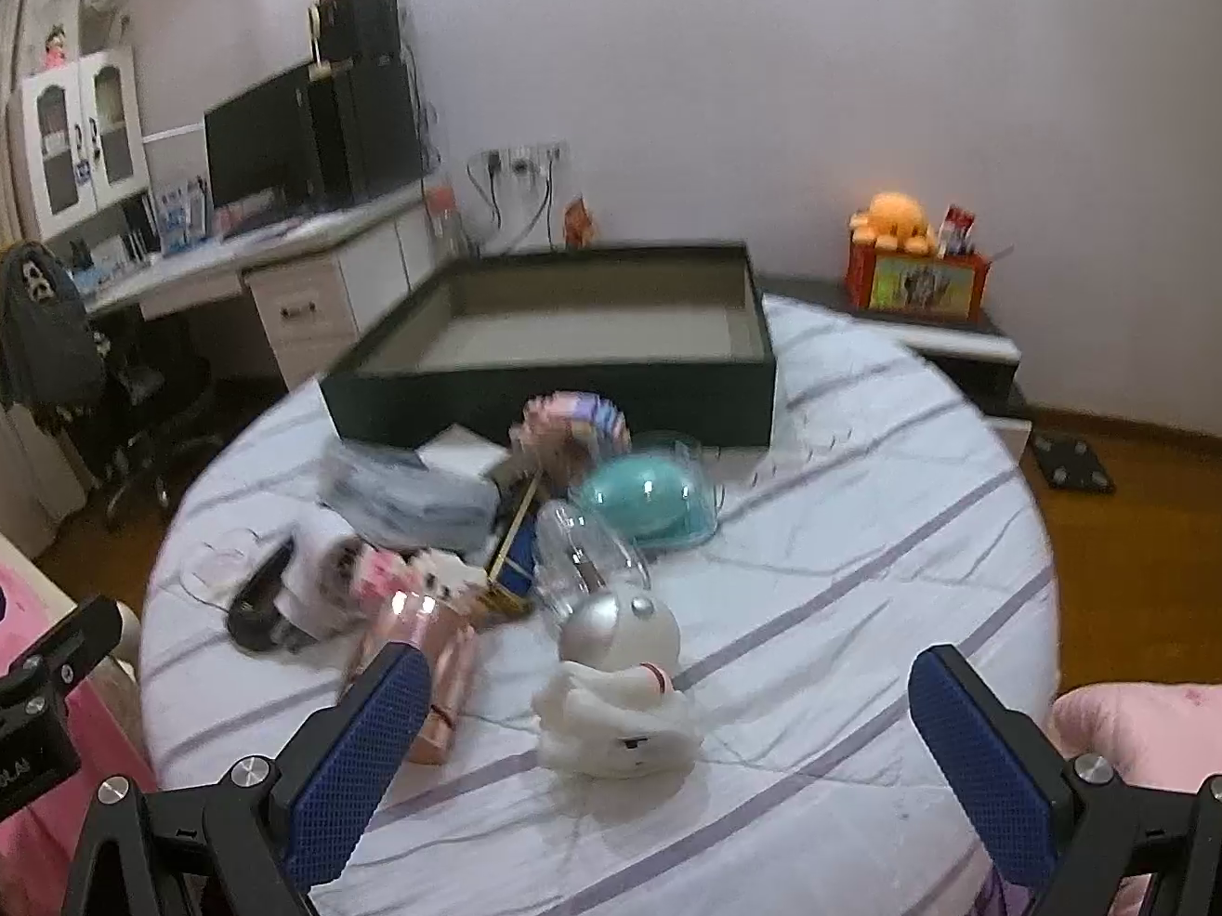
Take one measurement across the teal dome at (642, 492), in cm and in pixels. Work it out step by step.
Actual size ≈ 5.1 cm
Edges: (626, 454), (669, 551)
Size in pixels = √((669 - 626)² + (551 - 454)²) = 106 px
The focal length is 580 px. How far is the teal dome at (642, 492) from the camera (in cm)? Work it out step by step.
Distance from the camera = focal length × actual size / size in pixels = 580 × 5.1 / 106 = 27.9 cm
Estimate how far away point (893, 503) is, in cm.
28.2
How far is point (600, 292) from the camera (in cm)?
49.9
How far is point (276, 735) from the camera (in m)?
0.184
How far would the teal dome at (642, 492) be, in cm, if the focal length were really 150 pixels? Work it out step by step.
Distance from the camera = focal length × actual size / size in pixels = 150 × 5.1 / 106 = 7.2 cm
